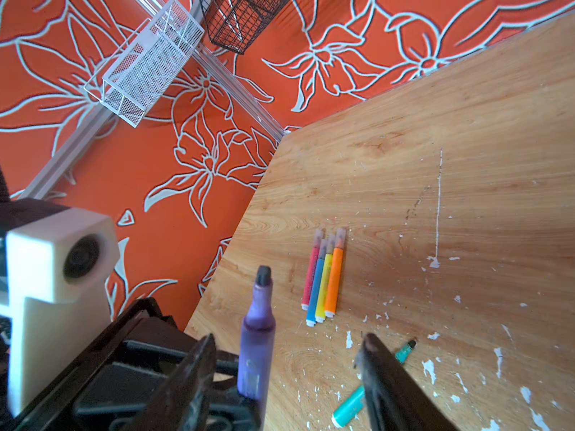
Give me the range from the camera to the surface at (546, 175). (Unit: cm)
25.2 centimeters
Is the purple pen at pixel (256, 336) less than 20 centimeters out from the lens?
Yes
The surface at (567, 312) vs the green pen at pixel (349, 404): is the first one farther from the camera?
No
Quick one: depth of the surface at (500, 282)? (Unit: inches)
9.3 inches
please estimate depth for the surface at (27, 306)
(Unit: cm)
10.2 centimeters
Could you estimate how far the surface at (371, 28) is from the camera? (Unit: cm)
47.4 centimeters
